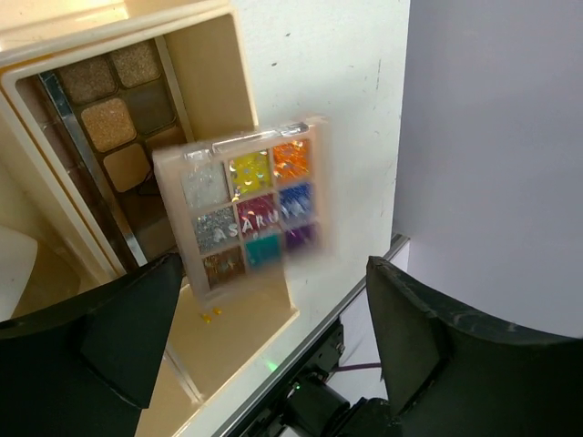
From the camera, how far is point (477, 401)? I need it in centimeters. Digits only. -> 6.3
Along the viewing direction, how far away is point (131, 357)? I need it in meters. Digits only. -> 0.104
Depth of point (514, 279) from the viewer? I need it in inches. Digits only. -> 18.9
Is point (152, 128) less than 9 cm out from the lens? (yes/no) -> No.
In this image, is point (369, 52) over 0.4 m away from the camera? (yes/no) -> No.
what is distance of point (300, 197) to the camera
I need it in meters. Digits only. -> 0.163
